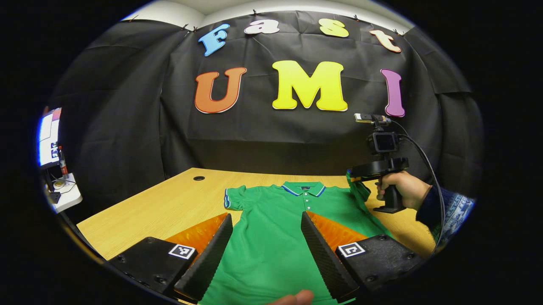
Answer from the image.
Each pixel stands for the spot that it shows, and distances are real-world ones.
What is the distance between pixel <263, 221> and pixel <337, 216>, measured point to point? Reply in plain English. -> The distance of pixel <263, 221> from pixel <337, 216> is about 0.200m.
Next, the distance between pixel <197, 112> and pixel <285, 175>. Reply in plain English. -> In the real scene, pixel <197, 112> and pixel <285, 175> are separated by 0.589m, point to point.
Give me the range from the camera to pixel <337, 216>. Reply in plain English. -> In camera coordinates, pixel <337, 216> has a depth of 0.301m.
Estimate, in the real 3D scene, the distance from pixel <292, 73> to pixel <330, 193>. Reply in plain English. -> The distance from pixel <292, 73> to pixel <330, 193> is 0.606m.
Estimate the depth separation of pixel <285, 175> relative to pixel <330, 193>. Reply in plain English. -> The difference in camera distance, pixel <285, 175> minus pixel <330, 193>, is 0.208m.
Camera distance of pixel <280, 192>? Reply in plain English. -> In this image, the depth of pixel <280, 192> is roughly 0.449m.
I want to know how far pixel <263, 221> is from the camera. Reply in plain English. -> Pixel <263, 221> lies at roughly 0.302m from the camera.
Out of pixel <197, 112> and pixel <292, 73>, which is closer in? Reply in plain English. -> Between pixel <197, 112> and pixel <292, 73>, the lens is nearest to pixel <292, 73>.
